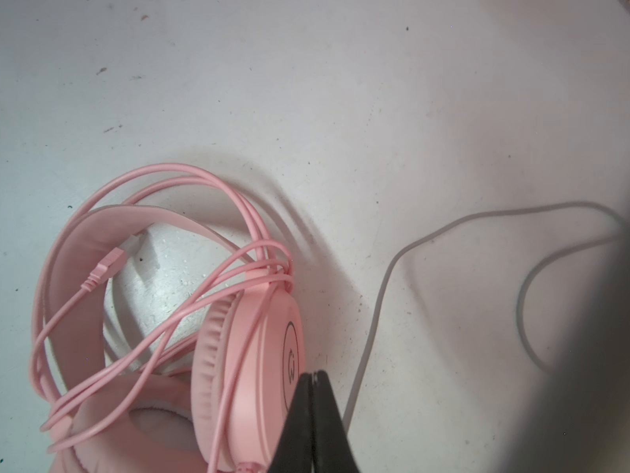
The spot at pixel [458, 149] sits 248 mm from the camera.
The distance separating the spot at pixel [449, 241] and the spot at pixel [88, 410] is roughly 276 mm.
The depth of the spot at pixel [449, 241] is 238 mm.
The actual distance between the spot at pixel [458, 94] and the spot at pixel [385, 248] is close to 158 mm.
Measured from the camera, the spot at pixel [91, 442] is 130 mm away.
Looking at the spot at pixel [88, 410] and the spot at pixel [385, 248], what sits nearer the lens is the spot at pixel [88, 410].
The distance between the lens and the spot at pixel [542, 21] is 266 mm.
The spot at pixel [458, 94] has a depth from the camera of 255 mm.
